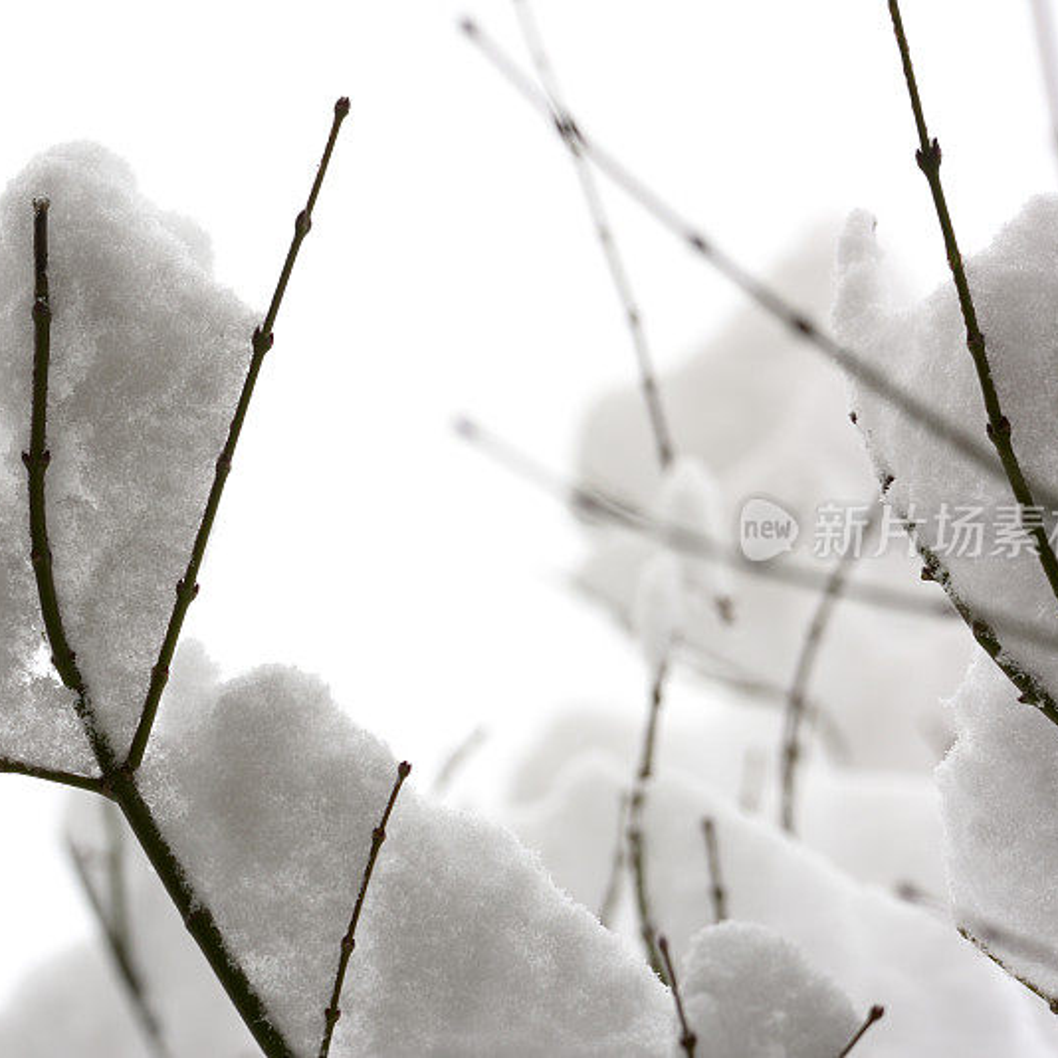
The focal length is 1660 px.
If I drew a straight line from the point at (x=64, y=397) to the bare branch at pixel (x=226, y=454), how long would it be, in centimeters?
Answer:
Best guess: 4.3 cm.
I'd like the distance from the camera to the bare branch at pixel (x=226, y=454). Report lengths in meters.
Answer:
About 0.355 m.
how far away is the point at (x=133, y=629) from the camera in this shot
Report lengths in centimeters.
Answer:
The point at (x=133, y=629) sits about 37.0 cm away.
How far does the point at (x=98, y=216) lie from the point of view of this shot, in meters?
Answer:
I'd estimate 0.375 m.
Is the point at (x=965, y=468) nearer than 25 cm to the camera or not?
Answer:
no
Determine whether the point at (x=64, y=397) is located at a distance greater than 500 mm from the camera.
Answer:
no
